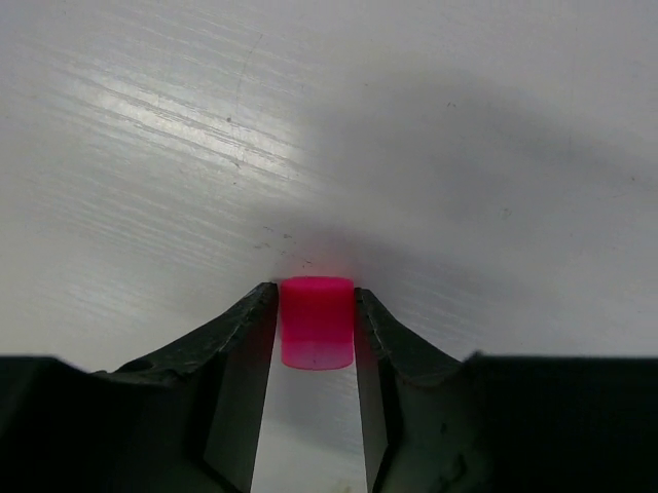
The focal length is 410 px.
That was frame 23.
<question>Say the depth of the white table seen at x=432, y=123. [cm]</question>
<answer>About 13.9 centimetres.</answer>
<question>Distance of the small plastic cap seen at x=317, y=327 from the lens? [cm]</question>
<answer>About 14.3 centimetres.</answer>
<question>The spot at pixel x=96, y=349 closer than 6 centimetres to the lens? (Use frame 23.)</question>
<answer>No.</answer>
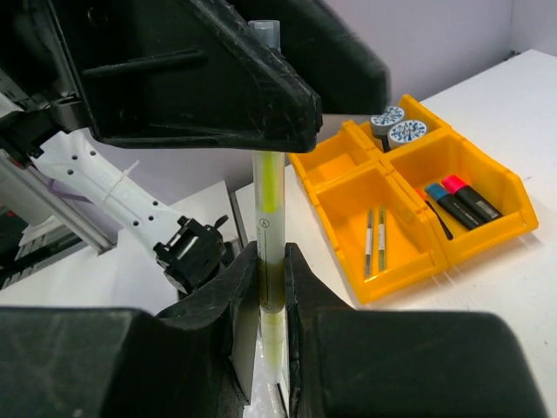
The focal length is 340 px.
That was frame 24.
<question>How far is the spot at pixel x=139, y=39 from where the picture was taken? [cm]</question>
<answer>About 10.4 centimetres.</answer>
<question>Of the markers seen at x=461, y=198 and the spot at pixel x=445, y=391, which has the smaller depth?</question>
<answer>The spot at pixel x=445, y=391.</answer>
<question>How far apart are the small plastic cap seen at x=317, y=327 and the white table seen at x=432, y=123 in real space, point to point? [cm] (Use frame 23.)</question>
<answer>About 8.1 centimetres.</answer>
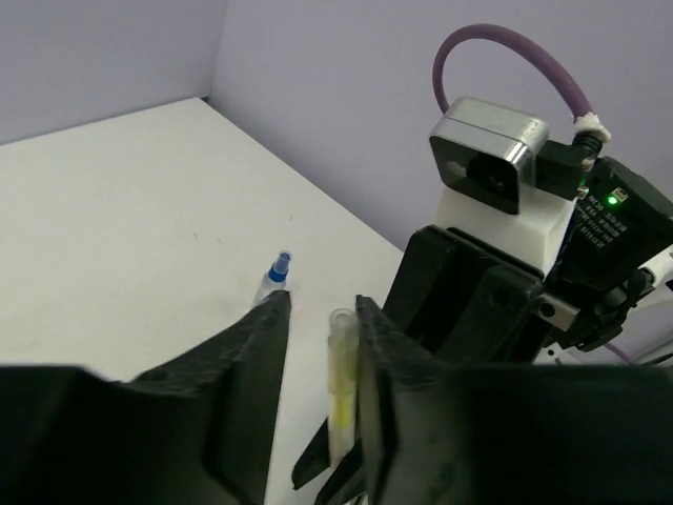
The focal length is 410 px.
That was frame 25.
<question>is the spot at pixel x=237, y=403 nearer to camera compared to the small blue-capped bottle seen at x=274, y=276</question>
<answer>Yes.</answer>
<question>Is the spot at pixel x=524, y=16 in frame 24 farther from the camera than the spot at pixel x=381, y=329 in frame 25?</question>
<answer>Yes.</answer>
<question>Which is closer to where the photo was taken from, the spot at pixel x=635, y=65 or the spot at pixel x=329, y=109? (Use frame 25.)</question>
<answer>The spot at pixel x=635, y=65.</answer>
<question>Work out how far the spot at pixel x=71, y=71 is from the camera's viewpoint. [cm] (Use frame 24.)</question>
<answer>About 10.9 centimetres.</answer>
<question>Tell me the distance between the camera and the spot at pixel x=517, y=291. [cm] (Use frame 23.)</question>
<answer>About 15.1 centimetres.</answer>
